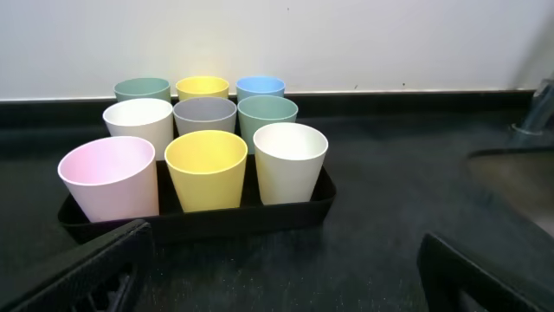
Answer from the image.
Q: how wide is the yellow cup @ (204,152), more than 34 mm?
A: Yes.
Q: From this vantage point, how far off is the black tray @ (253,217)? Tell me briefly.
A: From where the picture was taken, the black tray @ (253,217) is about 266 mm away.
